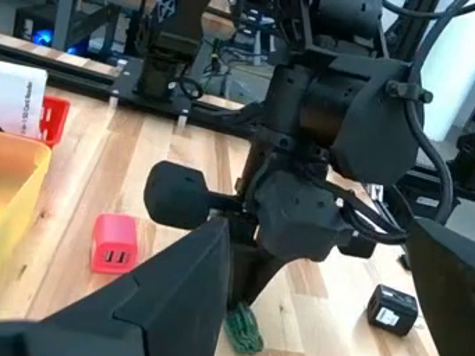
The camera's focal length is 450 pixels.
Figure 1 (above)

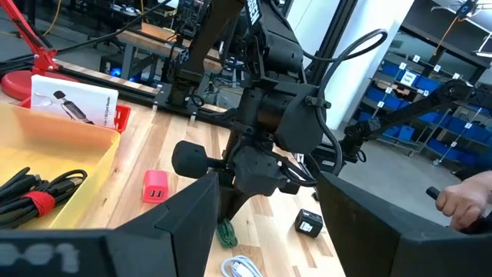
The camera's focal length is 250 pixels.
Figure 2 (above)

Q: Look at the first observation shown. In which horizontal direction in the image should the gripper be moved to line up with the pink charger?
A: left
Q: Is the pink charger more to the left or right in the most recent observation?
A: left
